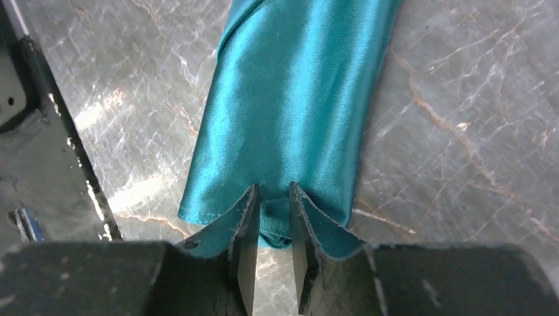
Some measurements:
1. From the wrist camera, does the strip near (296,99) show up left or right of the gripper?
right
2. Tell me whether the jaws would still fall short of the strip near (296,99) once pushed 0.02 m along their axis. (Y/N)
Y
